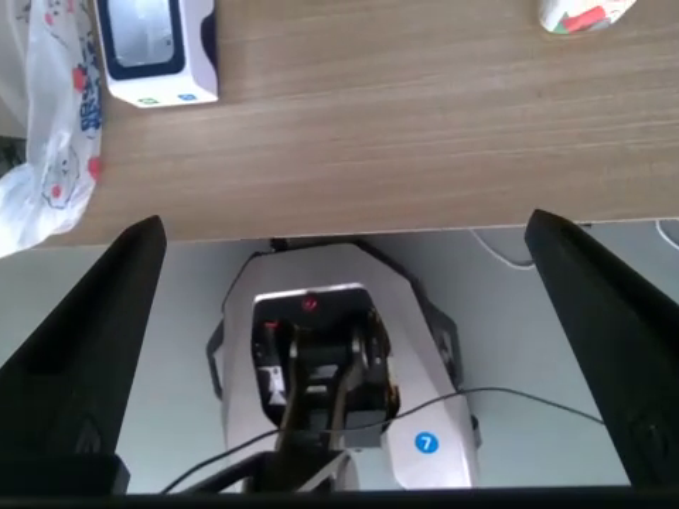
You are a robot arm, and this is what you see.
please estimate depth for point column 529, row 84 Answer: Around 38.7 cm
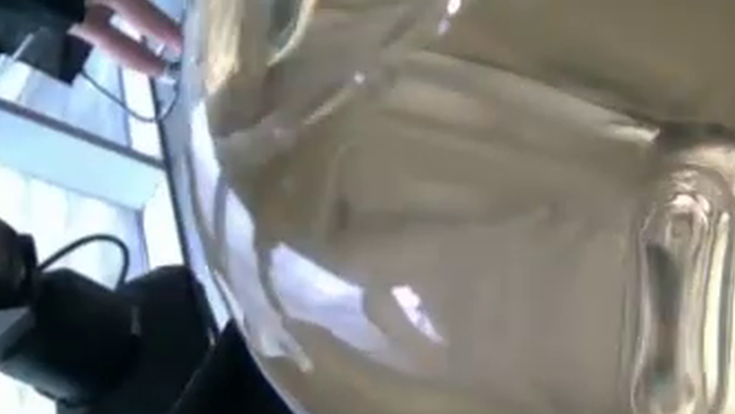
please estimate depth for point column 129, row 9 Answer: Around 173.2 cm
